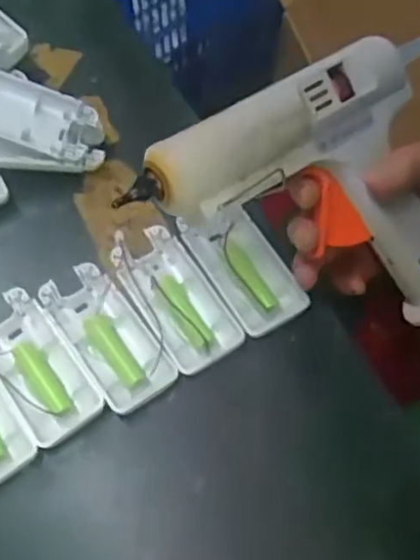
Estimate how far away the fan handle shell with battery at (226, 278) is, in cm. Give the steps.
Edge pixels: (177, 218), (260, 336)
Real span ≈ 9.0 cm
Span in pixels = √((260 − 177)² + (336 − 218)²) = 144 px
Focal length ≈ 670 px
Depth = focal length × real span / span in pixels = 670 × 9.0 / 144 = 41.9 cm
